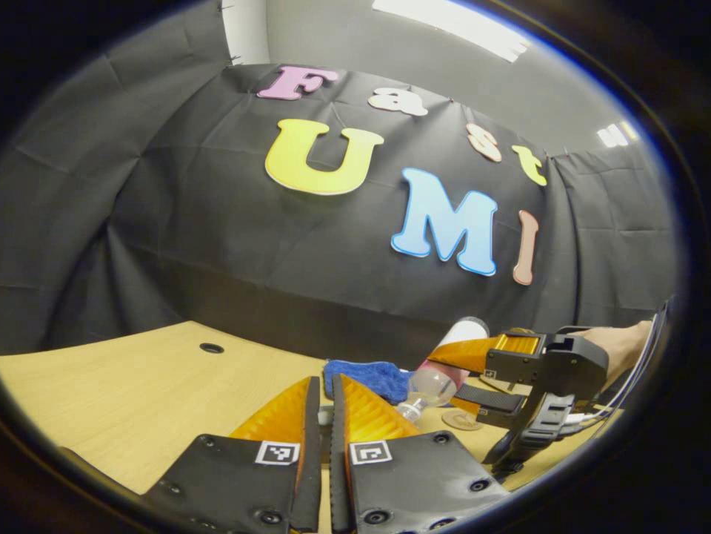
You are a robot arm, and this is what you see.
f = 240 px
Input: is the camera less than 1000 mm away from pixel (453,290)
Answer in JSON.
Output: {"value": true}
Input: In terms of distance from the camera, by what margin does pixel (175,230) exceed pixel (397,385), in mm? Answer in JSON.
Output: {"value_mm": 84}
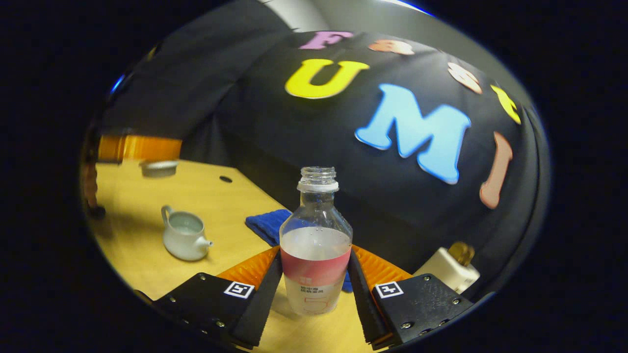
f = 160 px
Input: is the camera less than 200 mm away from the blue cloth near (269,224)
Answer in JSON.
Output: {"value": false}
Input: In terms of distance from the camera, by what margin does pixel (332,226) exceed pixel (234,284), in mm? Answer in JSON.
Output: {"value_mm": 44}
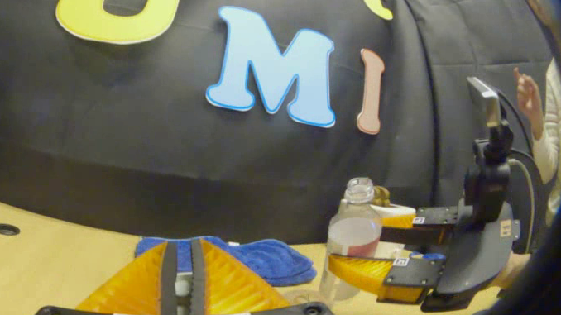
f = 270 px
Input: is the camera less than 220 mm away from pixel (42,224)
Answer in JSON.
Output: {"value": false}
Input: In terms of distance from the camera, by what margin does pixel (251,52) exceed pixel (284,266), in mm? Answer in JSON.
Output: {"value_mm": 149}
